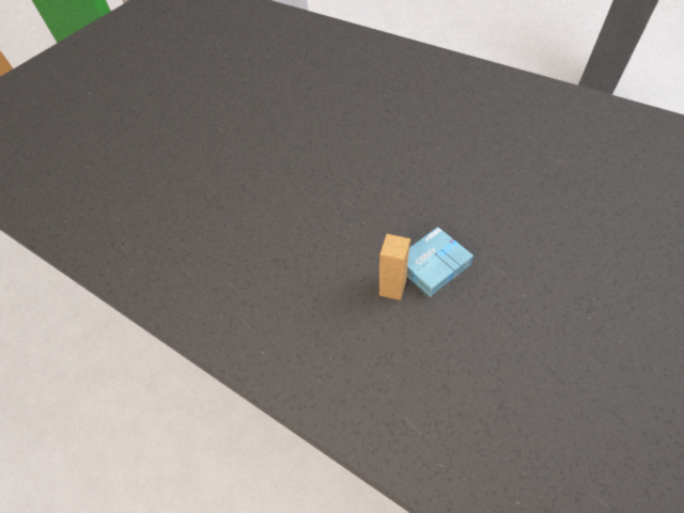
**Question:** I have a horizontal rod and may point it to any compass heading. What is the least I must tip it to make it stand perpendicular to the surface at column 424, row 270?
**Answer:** 90°

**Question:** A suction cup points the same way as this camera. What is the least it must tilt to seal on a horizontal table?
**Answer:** 35°

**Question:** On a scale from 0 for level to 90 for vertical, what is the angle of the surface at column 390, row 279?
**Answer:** 90°

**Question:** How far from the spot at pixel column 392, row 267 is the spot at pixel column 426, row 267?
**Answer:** 8 cm

